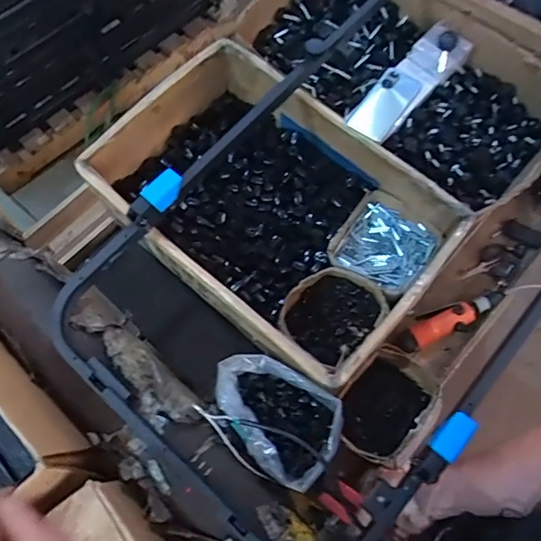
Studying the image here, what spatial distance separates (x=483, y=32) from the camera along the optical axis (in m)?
0.938

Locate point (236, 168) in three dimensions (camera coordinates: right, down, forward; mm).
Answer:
(-62, -186, 905)

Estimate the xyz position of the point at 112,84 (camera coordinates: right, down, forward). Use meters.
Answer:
(-0.540, -0.634, 1.687)

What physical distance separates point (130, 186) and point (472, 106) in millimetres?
643

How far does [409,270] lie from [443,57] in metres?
0.399

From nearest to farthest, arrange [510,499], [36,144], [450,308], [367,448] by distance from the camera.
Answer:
1. [510,499]
2. [367,448]
3. [450,308]
4. [36,144]

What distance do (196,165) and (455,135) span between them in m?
0.476

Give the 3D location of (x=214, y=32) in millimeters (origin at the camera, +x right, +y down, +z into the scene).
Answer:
(-242, -1025, 2130)

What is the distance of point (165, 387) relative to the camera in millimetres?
652

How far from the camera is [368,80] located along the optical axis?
97.6 centimetres

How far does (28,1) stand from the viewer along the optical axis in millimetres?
1410

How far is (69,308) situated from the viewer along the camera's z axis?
26.47 inches

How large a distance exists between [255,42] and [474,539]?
96.5cm

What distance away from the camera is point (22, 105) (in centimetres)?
177.9

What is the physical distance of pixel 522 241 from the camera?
3.044 ft

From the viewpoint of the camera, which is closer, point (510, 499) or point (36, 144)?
point (510, 499)

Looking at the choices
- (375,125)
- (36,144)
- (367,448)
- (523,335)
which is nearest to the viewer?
(523,335)

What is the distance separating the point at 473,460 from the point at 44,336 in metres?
0.564

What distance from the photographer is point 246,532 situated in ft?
1.836

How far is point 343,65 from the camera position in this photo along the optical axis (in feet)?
3.261

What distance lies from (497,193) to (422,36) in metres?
0.302

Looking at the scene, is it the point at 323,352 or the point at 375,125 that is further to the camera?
the point at 375,125

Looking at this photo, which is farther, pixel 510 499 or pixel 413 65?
pixel 413 65
